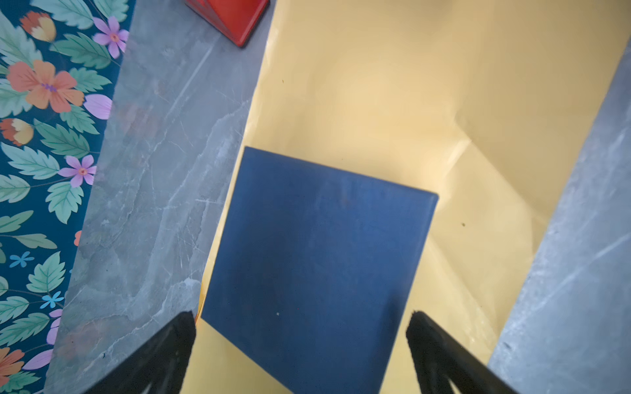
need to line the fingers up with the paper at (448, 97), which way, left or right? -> Right.
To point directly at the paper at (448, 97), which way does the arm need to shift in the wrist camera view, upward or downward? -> Up.
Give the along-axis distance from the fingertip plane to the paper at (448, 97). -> Approx. 4.9 inches.
